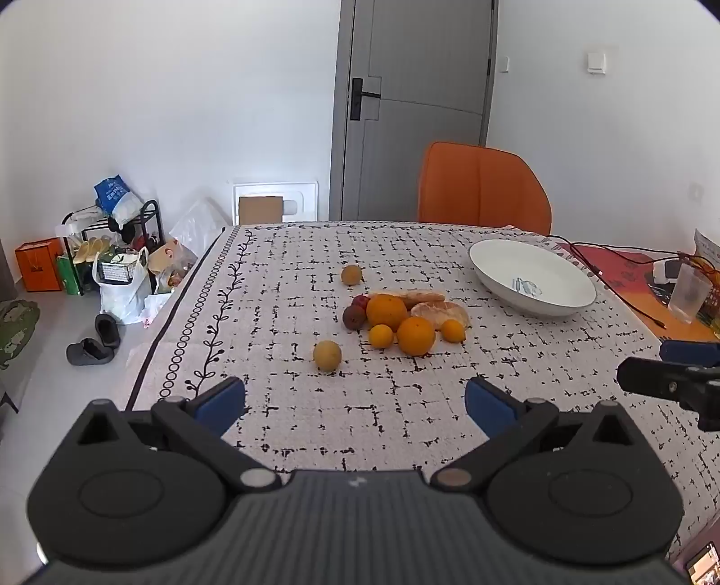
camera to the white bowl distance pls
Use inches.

~19.9 inches

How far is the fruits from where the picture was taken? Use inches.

~13.5 inches

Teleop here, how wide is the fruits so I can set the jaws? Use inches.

~1.7 inches

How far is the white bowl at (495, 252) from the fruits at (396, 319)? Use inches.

~10.4 inches

